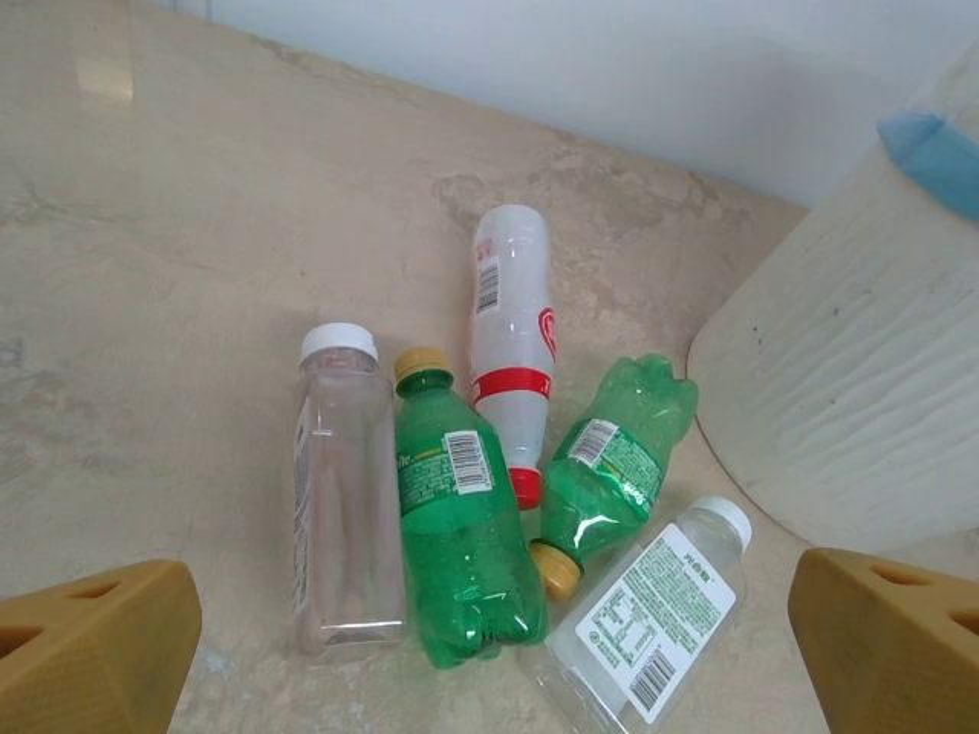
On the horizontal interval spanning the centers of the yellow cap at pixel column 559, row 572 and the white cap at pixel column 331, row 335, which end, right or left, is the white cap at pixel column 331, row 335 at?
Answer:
left
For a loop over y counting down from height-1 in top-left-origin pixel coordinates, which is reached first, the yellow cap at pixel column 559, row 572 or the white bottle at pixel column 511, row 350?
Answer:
the yellow cap
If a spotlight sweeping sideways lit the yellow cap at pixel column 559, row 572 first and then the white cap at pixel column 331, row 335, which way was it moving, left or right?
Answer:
left
